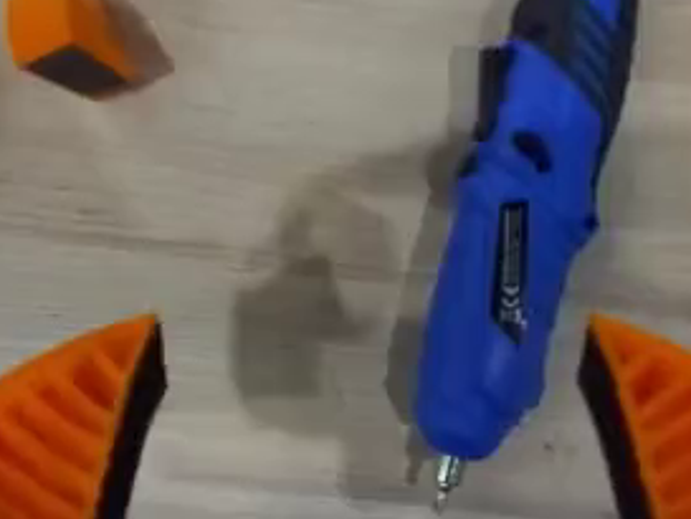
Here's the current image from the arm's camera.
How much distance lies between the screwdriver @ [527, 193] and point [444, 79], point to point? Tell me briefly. The segment joining the screwdriver @ [527, 193] and point [444, 79] has a length of 6.7 cm.
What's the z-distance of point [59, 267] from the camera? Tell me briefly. The distance between the lens and point [59, 267] is 37.1 cm.
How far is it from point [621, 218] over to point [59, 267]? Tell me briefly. The real-world distance between point [621, 218] and point [59, 267] is approximately 22.6 cm.
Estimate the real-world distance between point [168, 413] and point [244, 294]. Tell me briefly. As the crow flies, point [168, 413] to point [244, 294] is 5.8 cm.
